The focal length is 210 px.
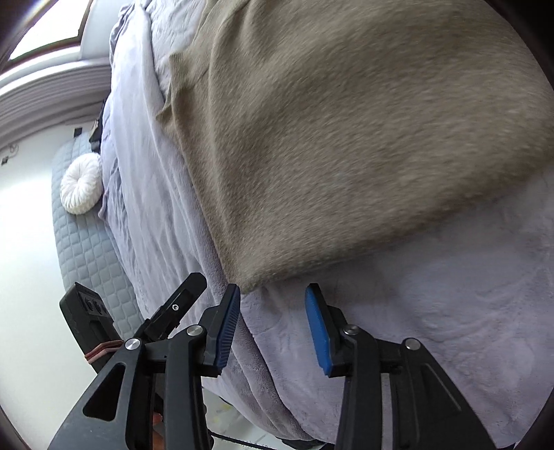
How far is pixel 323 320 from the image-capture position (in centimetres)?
8.4

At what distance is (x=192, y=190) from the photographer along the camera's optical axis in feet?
0.550

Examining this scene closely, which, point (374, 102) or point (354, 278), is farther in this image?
point (354, 278)

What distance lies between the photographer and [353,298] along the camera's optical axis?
0.317ft

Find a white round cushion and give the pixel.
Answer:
(81,183)

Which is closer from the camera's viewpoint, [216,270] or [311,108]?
[311,108]

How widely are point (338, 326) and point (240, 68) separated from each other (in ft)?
0.483

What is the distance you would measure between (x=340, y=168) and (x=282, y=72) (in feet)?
0.179

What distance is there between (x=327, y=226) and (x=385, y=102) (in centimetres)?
5.6

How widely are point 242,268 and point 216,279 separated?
0.153 ft

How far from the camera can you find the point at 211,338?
7.5cm

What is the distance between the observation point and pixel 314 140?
8.3 cm

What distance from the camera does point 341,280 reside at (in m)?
0.100

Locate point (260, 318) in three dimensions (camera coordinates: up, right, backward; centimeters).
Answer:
(-6.2, -0.9, -15.1)

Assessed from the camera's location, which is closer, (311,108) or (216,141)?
(311,108)

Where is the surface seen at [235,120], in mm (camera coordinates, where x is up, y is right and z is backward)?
(66, -22, -108)

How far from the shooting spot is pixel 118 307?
0.820 metres

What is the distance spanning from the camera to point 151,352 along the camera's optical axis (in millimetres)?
64
